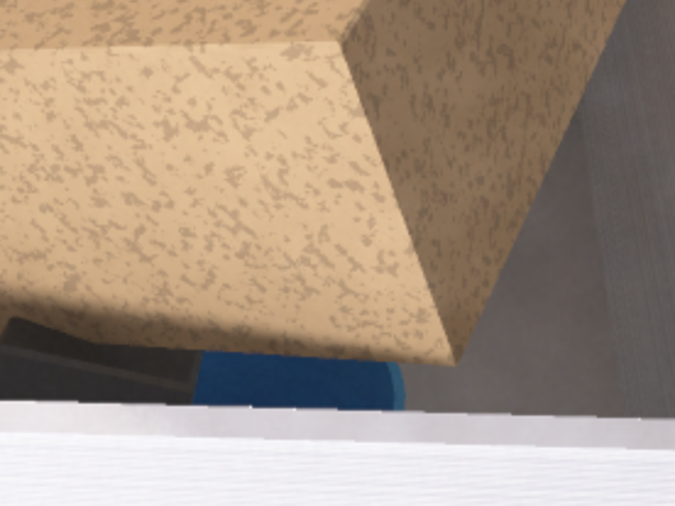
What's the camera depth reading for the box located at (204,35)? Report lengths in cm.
32.7
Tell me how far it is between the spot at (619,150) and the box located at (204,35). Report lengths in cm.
35.5
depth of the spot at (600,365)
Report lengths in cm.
64.3
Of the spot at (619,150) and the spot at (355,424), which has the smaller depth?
spot at (355,424)
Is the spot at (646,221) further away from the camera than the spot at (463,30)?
Yes
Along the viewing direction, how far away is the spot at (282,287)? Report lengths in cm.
36.4
